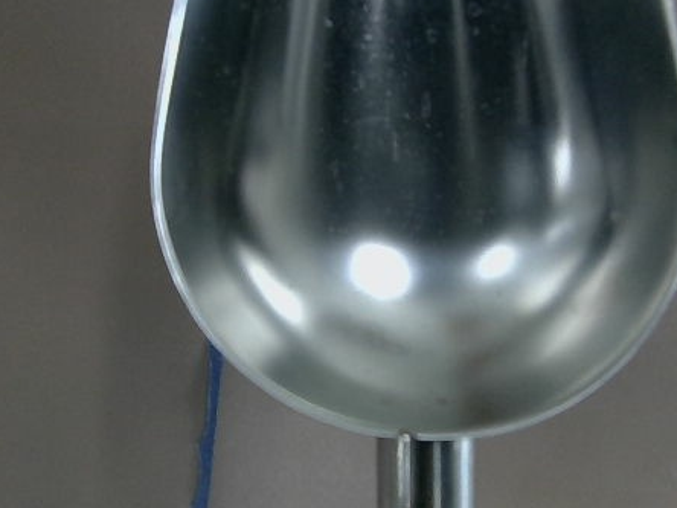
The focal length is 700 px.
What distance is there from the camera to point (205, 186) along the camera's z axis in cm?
12.4

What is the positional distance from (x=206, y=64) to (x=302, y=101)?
0.061 feet

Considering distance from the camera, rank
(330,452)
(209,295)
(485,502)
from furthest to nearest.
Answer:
(485,502) → (330,452) → (209,295)

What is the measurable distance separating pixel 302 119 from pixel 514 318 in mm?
53

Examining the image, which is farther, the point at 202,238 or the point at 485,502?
the point at 485,502

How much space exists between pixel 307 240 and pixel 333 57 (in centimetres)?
3.7

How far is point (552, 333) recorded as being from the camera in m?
0.122

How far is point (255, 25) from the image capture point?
13.5 centimetres

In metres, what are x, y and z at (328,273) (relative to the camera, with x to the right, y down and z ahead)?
(-0.002, 0.004, 0.125)

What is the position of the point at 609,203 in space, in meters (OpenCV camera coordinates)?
(0.049, -0.009, 0.127)

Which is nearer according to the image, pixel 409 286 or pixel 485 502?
pixel 409 286

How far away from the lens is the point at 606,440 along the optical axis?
44.8 centimetres

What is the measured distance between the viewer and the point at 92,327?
14.95 inches

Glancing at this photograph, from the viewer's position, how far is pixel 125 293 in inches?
14.82

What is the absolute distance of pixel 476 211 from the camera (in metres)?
0.129

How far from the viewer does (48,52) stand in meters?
0.335

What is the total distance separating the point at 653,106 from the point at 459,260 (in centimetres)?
4.5

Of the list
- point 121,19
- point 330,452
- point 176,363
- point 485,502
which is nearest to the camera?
point 121,19

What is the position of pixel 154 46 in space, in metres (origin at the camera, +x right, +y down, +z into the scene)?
(-0.088, -0.100, 0.341)

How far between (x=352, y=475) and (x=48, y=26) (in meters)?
0.297

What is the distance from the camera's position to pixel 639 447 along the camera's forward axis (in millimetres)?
454

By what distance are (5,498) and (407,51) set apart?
378 millimetres

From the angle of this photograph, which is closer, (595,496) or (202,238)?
(202,238)
